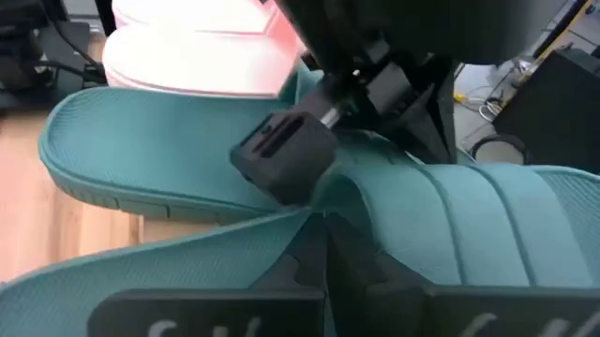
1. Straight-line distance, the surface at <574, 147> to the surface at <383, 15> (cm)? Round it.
216 cm.
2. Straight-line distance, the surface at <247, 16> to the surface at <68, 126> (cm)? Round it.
19 cm.
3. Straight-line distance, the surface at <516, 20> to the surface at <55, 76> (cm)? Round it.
51 cm.
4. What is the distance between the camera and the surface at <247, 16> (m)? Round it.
0.27 m.
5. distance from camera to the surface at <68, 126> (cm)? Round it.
15 cm.
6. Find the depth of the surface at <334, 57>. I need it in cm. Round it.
13 cm.
